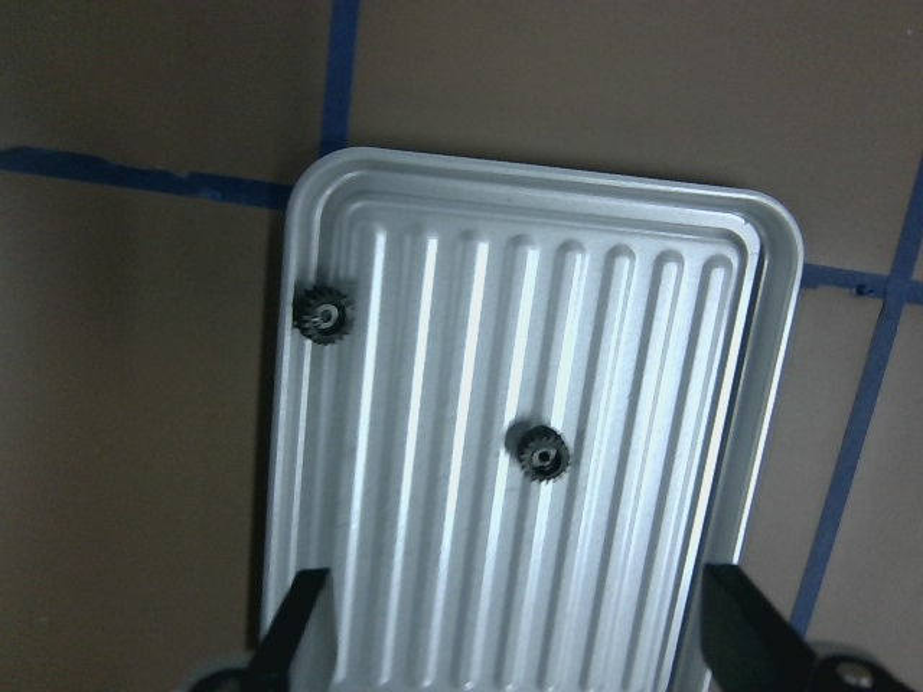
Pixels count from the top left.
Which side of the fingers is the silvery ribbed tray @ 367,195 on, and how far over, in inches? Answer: 1.9in to the left
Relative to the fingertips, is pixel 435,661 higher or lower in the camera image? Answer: lower
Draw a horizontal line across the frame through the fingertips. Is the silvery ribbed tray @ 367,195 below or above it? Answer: above
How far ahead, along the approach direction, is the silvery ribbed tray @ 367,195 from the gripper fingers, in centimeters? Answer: 10.9cm
